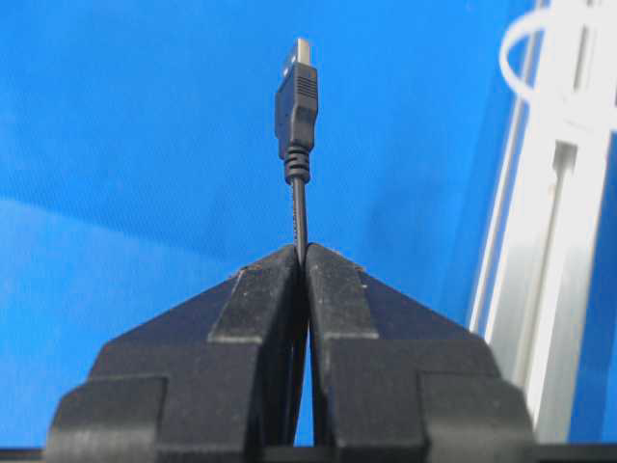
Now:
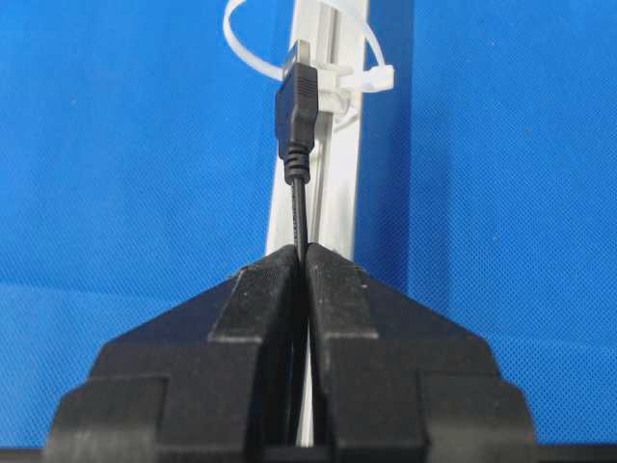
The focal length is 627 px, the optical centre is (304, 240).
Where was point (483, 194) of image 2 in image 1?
out of view
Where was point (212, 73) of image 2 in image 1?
[431, 62]
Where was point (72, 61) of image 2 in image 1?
[286, 25]
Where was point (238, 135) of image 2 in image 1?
[453, 134]
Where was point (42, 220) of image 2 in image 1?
[244, 190]
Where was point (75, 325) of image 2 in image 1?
hidden
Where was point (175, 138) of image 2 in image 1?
[387, 126]
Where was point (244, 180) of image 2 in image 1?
[455, 184]
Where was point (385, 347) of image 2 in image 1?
on the gripper
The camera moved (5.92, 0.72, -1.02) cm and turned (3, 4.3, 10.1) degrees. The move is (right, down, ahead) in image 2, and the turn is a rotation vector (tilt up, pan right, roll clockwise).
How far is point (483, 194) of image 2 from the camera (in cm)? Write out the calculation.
In image 1: out of view, so can't triangulate
Depth by eye ≈ 24.8 cm
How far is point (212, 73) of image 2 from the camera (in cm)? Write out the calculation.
In image 1: (431, 62)
Lens distortion: small
Corrected for the turn = (431, 62) rotated by (-3, -4.3, -10.1) degrees = (352, 84)
Parallax in x = 352 − 212 = 140 px
Pixels from centre = 352 − 304 = 48 px
Depth = (focal length × move right − pixels from centre × move ahead) ÷ parallax = (627 × 5.92 − 48 × (-1.02)) ÷ 140 = (3711.84 − (-48.96)) ÷ 140 = 3760.8 ÷ 140 = 26.9 cm
